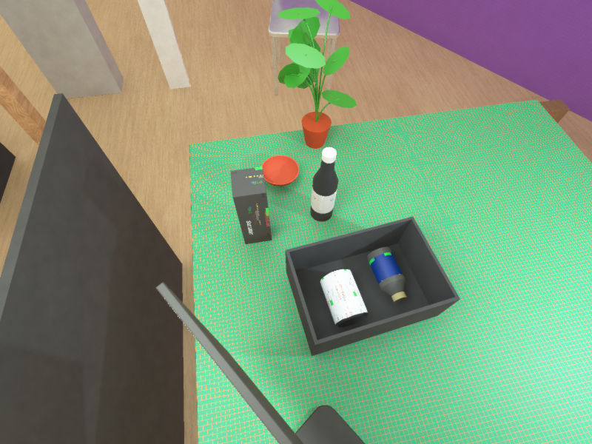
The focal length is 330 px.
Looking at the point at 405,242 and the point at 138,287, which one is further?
the point at 138,287

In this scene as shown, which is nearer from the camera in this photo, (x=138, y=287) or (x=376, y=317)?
(x=376, y=317)

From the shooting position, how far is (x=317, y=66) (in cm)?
74.2

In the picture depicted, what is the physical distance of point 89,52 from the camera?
2.12m

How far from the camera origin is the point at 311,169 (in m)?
0.97

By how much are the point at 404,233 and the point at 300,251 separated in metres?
0.27

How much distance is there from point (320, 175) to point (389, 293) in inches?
12.09

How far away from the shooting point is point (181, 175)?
78.79 inches

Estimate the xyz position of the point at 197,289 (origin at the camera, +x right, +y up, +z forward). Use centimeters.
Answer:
(-23.1, -15.9, 77.3)

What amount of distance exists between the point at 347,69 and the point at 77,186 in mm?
2267

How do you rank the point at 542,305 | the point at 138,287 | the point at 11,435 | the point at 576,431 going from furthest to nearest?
1. the point at 138,287
2. the point at 542,305
3. the point at 576,431
4. the point at 11,435

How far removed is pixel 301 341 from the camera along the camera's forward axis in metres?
0.71

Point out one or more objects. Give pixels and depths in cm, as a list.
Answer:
- bottle (388, 273): 73.4 cm
- box (251, 204): 69.3 cm
- can (343, 297): 68.8 cm

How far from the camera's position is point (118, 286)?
37.51 inches

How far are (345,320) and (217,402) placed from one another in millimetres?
303

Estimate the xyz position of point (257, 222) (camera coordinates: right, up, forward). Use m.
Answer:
(-0.089, -0.001, 0.756)

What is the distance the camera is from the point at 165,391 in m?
1.19

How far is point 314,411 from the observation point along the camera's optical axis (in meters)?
0.65
